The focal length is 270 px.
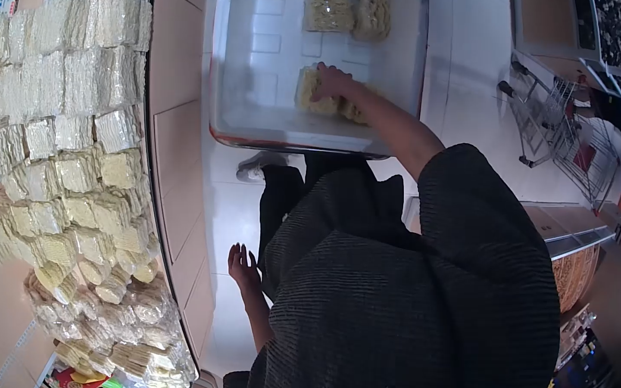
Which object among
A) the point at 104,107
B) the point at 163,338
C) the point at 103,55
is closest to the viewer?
the point at 103,55

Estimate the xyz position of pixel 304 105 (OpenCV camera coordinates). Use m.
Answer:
(-0.012, -0.249, 0.721)

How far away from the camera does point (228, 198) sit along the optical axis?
1.585 meters

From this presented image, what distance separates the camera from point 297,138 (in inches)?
20.83

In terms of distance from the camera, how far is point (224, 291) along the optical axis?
6.620ft

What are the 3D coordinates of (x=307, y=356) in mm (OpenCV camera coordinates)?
(2, 181, 254)

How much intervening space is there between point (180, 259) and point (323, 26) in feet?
3.836

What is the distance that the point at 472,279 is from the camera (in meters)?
0.198

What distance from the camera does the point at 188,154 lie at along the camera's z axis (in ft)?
3.786

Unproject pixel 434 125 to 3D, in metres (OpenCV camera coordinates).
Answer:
(0.830, -0.434, 1.568)

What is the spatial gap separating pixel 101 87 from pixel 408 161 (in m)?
0.700

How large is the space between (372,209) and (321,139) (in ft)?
0.570

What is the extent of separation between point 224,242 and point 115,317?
40.33 inches

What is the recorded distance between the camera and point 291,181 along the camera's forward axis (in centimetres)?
127.2

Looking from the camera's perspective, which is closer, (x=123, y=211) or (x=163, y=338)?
(x=123, y=211)

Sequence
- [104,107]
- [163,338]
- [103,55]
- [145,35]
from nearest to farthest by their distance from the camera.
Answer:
[103,55]
[104,107]
[145,35]
[163,338]

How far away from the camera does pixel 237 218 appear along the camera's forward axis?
1.639 meters

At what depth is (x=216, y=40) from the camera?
17.10 inches

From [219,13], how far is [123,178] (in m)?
0.562

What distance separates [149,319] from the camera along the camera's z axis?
33.90 inches

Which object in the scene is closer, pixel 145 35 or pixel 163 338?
pixel 145 35

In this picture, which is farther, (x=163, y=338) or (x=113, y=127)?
(x=163, y=338)

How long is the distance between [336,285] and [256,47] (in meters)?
0.674
